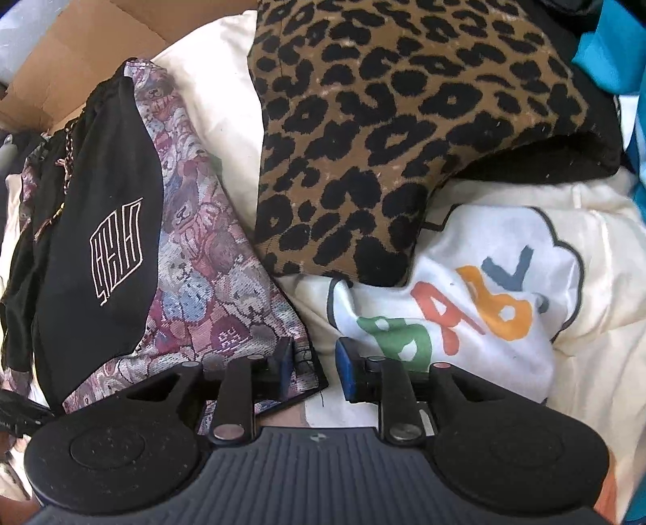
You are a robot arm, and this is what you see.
Point column 89, row 151 or point column 410, row 355, farther from camera? Answer: Point column 89, row 151.
Please tell me the depth of point column 366, row 109 as seen from the camera. [mm] Answer: 137 millimetres.
Range to point column 336, row 326 in mm? Answer: 158 millimetres.
